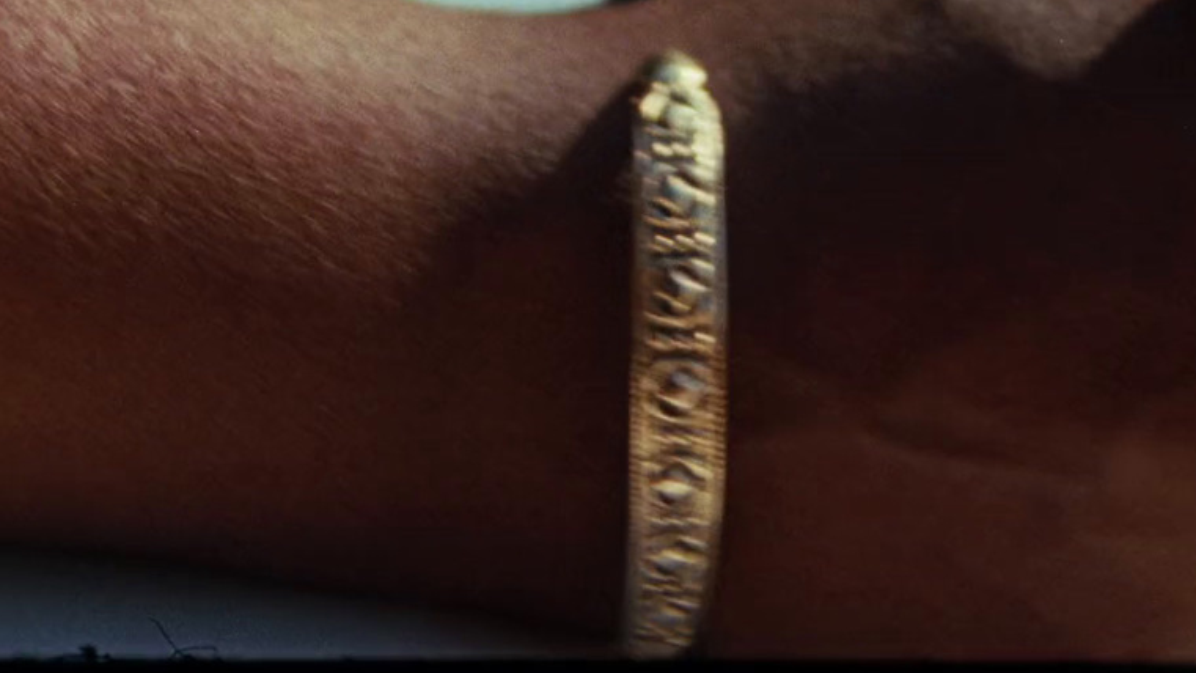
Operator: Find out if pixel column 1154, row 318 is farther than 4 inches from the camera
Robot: Yes
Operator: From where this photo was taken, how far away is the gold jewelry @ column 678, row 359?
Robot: 10.0 inches
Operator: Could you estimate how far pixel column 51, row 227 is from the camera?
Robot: 10.0 inches
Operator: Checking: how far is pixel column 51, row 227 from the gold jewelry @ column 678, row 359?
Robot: 2.0 inches
